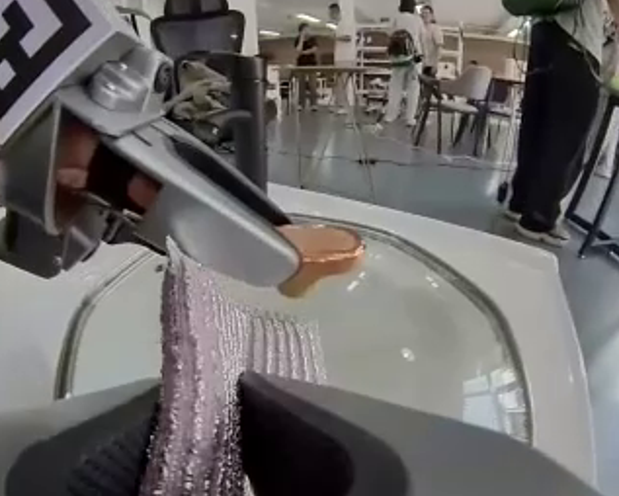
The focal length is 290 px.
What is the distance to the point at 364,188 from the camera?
1.776 meters

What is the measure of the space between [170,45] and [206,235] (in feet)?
5.465

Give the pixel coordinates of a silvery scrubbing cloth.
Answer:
[198, 479]

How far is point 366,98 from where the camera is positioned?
4.308 meters

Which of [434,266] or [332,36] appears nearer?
[434,266]

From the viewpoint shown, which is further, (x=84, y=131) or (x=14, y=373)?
(x=14, y=373)

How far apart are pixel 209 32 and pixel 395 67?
9.410 feet

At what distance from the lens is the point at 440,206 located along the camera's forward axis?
5.452 ft

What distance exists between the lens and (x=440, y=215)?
1559 millimetres

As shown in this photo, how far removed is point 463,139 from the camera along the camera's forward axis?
2.964 metres

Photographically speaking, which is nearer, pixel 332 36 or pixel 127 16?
pixel 127 16

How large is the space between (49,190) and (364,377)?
7.38 inches

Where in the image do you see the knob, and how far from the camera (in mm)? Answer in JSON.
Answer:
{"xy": [317, 250], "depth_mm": 152}

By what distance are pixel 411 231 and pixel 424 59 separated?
388.4 cm

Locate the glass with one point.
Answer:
(411, 323)

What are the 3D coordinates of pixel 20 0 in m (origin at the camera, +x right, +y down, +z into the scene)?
(-0.091, -0.085, 0.047)

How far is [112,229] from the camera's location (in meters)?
0.121

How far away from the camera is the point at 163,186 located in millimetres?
97

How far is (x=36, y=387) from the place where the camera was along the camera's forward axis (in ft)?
0.392

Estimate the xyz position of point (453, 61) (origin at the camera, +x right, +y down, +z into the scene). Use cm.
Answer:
(260.4, -299.6, 446.3)
